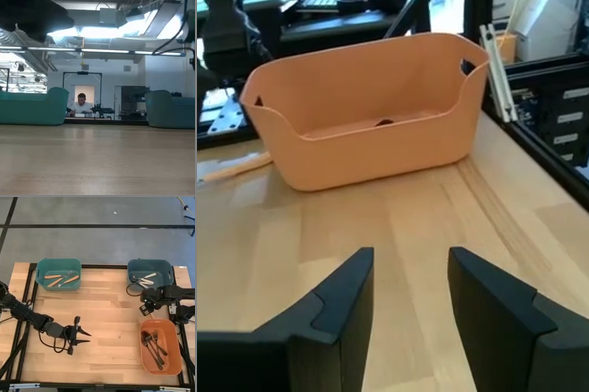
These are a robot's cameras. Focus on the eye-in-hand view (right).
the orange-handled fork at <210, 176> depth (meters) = 0.481
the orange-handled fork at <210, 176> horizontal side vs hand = left
